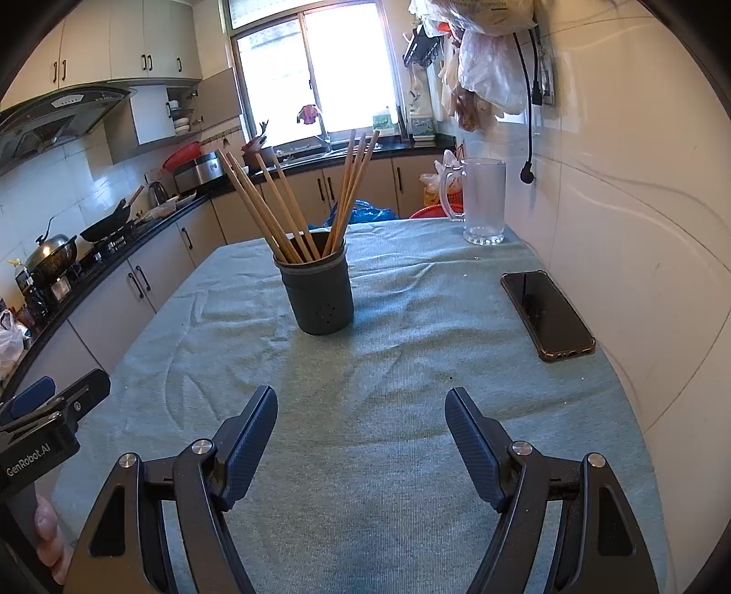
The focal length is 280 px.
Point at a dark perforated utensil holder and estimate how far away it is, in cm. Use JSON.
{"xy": [318, 287], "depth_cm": 29.4}
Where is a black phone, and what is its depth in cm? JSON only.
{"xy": [559, 335], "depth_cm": 26.1}
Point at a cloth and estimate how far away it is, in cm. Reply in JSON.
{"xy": [361, 498], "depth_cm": 18.1}
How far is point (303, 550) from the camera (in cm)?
14.9
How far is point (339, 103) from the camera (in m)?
1.55
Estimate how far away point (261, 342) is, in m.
0.34
